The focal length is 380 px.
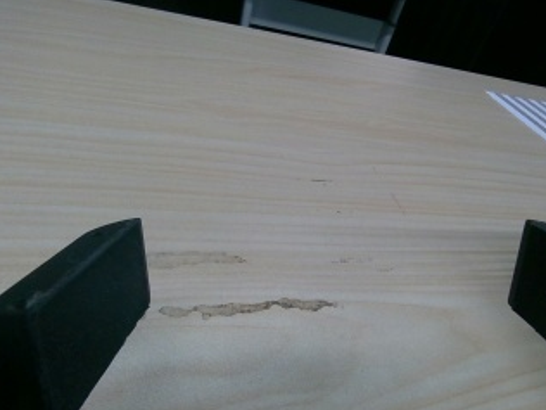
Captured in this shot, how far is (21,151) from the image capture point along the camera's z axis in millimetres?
183

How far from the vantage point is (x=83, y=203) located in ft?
0.55

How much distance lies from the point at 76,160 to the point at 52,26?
17.2 centimetres

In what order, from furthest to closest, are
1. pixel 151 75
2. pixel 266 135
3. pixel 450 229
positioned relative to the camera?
1. pixel 151 75
2. pixel 266 135
3. pixel 450 229

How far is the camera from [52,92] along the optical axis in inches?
8.92

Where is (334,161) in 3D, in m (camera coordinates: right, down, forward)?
(0.039, -0.027, 0.236)

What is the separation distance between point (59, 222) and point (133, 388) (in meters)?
0.08

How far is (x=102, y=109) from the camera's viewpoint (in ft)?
0.73

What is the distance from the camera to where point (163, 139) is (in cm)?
21.4

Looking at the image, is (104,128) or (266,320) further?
(104,128)

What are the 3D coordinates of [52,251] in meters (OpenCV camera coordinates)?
(-0.082, 0.017, 0.145)

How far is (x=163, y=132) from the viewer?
0.723 feet

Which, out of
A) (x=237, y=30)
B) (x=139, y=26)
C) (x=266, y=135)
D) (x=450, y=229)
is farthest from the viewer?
(x=237, y=30)

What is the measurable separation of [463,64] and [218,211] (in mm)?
1441

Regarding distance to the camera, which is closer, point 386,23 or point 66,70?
point 66,70

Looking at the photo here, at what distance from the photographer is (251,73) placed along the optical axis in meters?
0.31

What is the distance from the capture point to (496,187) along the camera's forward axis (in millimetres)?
258

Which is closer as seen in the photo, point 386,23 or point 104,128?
point 104,128

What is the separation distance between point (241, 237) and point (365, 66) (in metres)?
0.30

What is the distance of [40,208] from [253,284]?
9.3 cm

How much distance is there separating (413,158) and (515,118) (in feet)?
0.68

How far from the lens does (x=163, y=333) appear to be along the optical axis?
13.0cm

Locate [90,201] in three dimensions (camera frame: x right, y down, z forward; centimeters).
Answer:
(-7.9, -0.2, 16.8)
